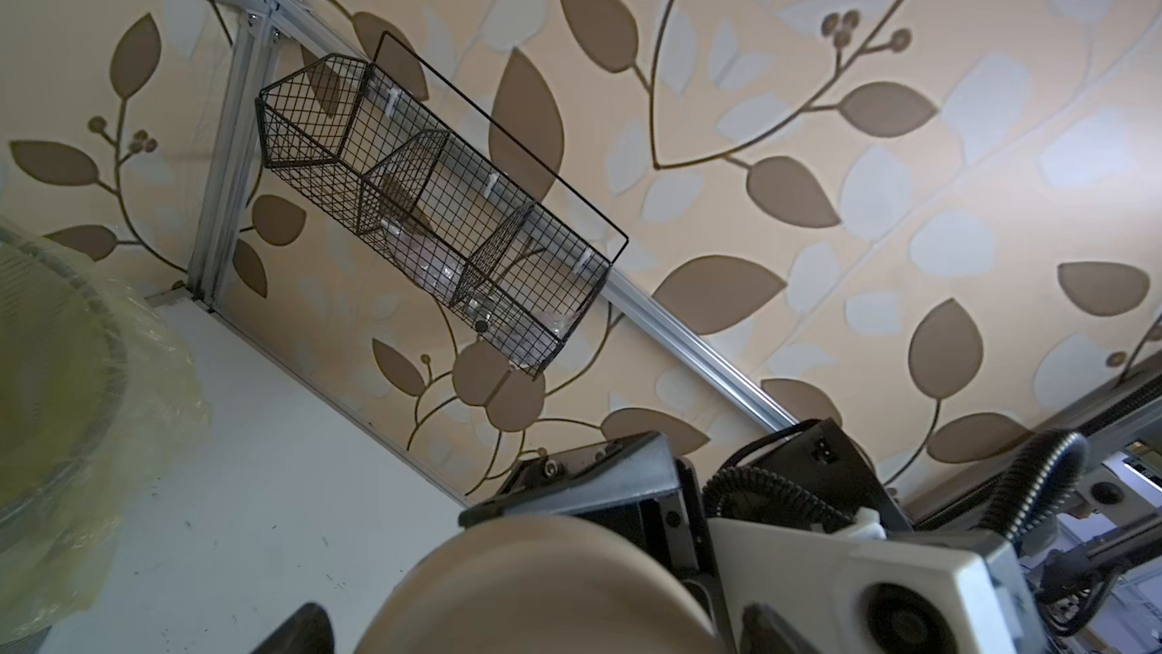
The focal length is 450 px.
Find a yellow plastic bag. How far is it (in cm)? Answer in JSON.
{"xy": [51, 406], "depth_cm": 31.4}
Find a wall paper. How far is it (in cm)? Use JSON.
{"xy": [104, 54], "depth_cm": 43.4}
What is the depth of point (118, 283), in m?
0.300
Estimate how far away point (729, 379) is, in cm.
56.4
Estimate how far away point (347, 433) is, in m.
0.684
